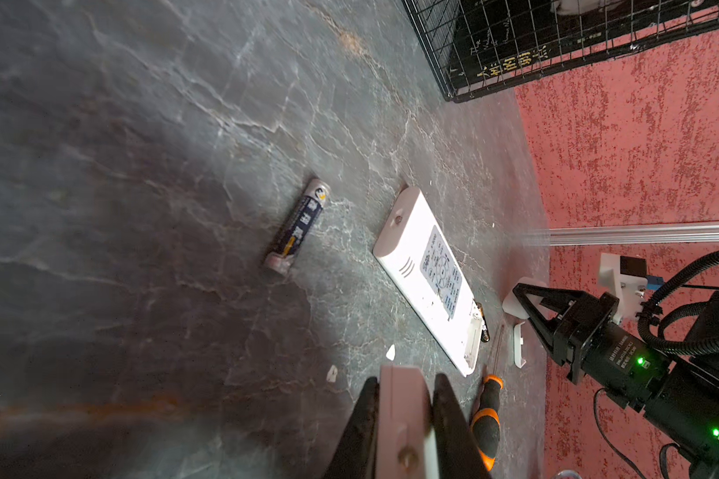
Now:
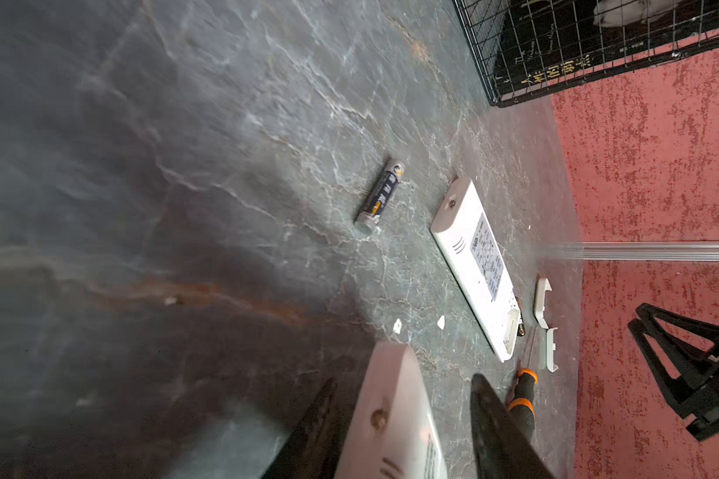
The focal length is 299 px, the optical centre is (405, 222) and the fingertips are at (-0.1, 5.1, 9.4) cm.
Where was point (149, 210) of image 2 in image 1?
out of view
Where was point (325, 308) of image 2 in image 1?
[221, 382]
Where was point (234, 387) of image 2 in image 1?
out of view
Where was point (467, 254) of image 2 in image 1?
[416, 275]
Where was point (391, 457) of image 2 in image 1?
out of view
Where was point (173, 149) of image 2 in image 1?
out of view
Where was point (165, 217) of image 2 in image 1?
out of view
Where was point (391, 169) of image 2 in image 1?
[312, 193]
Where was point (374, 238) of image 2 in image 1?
[295, 278]
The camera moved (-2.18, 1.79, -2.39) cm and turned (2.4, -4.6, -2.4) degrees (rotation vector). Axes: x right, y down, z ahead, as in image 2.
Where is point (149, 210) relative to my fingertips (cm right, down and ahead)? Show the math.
Same point in image 1: out of view, so can't triangulate
Estimated depth ≈ 8.2 cm
Right of the camera = (x - centre x) · depth / focal length = (149 - 405) · 8.2 / 299 = -7.0 cm
Down from the camera = (y - centre y) · depth / focal length = (210 - 222) · 8.2 / 299 = -0.3 cm
Offset = (right, down, depth) - fingertips = (-7.0, -0.3, 8.2) - (-0.1, 5.1, 9.4) = (-6.9, -5.4, -1.2) cm
Would the fingertips close on that exact spot? no
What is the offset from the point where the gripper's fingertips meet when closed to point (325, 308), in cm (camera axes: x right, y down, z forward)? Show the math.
Same point in image 1: (221, 382)
Lens distortion: small
With the camera's turn undone = (221, 382) rotated by (-2.4, 4.6, 2.4) degrees = (242, 383)
Shift in x = 242 - 325 = -83 px
Pixels from centre = 242 - 405 = -163 px
Depth = (focal length · move right - pixels from centre · move ahead) / shift = (299 · (-2.18) - (-163) · (-2.39)) / (-83) = (-651.82 - 389.57) / (-83) = -1041.39 / (-83) = 12.5 cm
Right of the camera ≈ -3.4 cm
Down from the camera ≈ 3.4 cm
Offset = (right, down, depth) - fingertips = (-3.4, 3.4, 12.5) - (-0.1, 5.1, 9.4) = (-3.3, -1.7, 3.1) cm
Would the fingertips close on that exact spot? no
